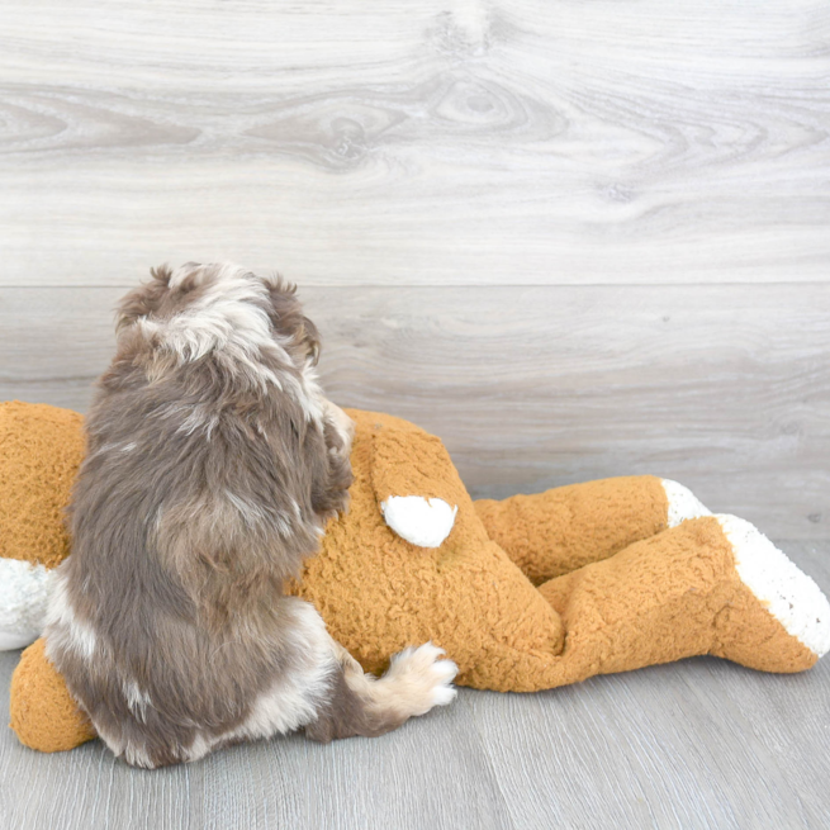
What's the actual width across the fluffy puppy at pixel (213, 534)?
about 6.3 inches
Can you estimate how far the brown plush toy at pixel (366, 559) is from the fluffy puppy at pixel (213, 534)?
about 5.0 inches
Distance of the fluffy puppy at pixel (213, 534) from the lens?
about 27.1 inches
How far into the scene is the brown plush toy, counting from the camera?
about 30.3 inches
